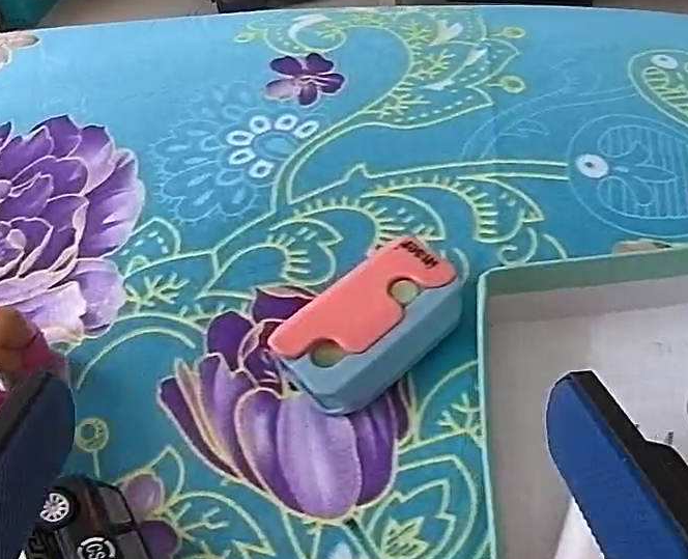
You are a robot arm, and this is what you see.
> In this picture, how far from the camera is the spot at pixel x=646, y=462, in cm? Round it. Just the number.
8
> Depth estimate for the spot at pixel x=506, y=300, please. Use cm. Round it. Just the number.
22
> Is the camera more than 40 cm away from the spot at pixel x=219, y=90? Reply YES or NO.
NO
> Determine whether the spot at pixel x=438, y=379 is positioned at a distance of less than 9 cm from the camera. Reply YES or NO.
NO
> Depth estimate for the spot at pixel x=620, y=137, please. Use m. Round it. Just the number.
0.28
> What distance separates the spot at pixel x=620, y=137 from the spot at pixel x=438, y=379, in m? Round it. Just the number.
0.16
